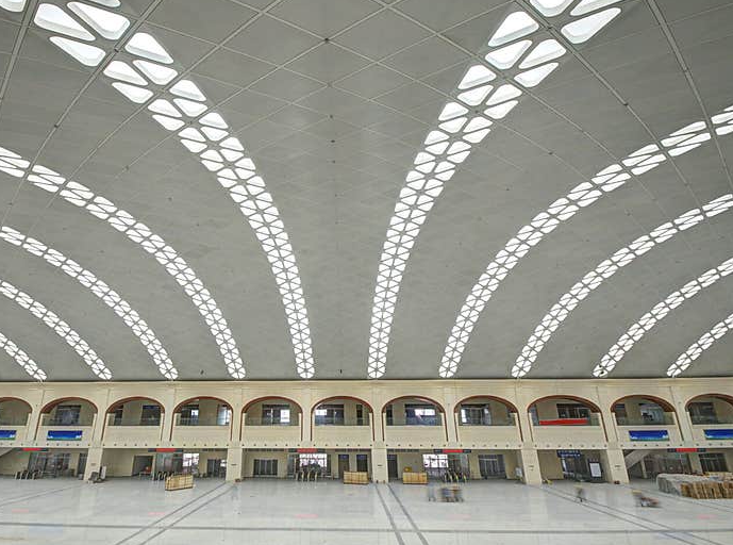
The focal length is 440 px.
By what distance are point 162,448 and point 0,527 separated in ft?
88.3

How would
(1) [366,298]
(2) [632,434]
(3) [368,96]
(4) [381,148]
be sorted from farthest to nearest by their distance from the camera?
(2) [632,434] > (1) [366,298] > (4) [381,148] > (3) [368,96]

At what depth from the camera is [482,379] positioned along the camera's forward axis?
50.0 m

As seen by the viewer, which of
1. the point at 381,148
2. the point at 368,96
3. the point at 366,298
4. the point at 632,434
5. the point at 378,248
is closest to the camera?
the point at 368,96

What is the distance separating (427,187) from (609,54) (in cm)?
959

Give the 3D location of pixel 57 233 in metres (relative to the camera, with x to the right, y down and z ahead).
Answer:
(-19.18, -2.41, 25.77)

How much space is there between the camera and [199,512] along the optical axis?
88.8 ft

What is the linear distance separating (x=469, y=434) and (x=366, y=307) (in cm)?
2246

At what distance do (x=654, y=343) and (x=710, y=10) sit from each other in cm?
4022

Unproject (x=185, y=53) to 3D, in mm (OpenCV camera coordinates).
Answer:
(-5698, -6851, 13514)

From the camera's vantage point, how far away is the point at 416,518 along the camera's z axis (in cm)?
2579

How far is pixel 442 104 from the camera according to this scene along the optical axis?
1686 centimetres

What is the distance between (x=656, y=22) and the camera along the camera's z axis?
1356cm

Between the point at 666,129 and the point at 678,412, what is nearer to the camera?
the point at 666,129

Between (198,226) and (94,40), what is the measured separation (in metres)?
13.7

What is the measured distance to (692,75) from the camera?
15842 millimetres

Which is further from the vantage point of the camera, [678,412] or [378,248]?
[678,412]

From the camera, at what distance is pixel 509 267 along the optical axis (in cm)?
3239

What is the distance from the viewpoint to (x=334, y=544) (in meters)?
19.3

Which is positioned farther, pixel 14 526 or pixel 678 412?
pixel 678 412

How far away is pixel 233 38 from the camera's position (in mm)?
13071

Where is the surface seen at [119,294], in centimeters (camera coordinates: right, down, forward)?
(-2030, 180, 3441)

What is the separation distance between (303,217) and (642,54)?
16128 mm
